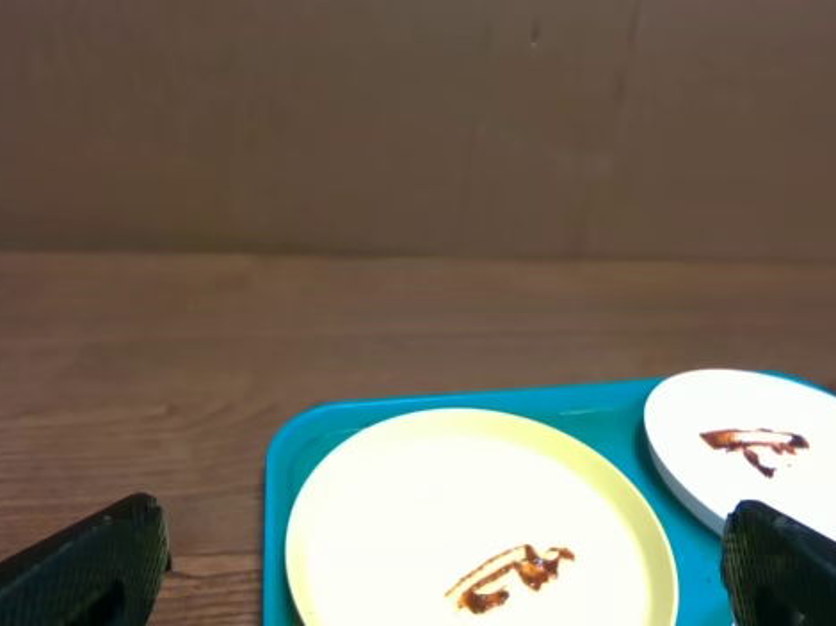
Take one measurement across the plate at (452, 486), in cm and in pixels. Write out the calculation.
True span ≈ 18.5 cm
Edges: (289, 524), (659, 524)
Apparent span = 659 − 289 = 370 px
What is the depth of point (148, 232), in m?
0.57
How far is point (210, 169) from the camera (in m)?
0.55
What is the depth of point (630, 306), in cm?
57.1
